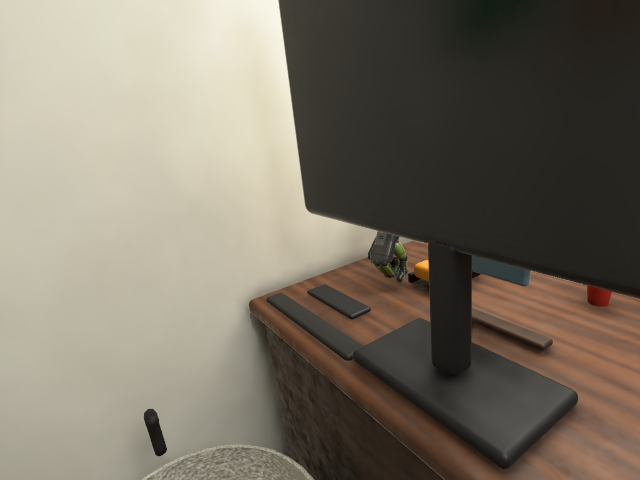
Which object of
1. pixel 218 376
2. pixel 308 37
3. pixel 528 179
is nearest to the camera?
pixel 528 179

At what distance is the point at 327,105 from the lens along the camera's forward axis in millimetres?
670

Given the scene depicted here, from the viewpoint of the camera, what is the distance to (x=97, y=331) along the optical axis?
825 mm

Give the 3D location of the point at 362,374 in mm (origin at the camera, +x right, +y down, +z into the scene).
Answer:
(74, 233, 663)

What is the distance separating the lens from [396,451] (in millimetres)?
611

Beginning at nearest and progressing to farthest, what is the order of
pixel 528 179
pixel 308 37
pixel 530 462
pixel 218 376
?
pixel 528 179 < pixel 530 462 < pixel 308 37 < pixel 218 376

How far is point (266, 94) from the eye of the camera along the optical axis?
3.047ft

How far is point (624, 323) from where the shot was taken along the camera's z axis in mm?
715

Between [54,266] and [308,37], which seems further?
[54,266]

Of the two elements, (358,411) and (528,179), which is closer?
(528,179)

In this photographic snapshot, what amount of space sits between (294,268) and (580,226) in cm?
77.3

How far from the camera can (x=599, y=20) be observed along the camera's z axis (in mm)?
323

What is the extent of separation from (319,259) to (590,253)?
784 millimetres

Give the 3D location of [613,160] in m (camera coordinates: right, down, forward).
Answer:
(0.261, -0.071, 0.340)

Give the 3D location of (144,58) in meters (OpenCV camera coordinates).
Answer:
(-0.355, -0.367, 0.774)

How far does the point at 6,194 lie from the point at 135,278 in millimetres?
278

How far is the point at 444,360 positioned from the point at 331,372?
0.680ft

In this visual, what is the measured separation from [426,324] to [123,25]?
0.828 metres

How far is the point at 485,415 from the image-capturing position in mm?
515

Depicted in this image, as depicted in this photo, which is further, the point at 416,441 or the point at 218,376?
the point at 218,376

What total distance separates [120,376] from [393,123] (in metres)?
0.801

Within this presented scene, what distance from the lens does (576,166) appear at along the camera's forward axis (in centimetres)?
36.7

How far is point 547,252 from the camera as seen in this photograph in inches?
16.21
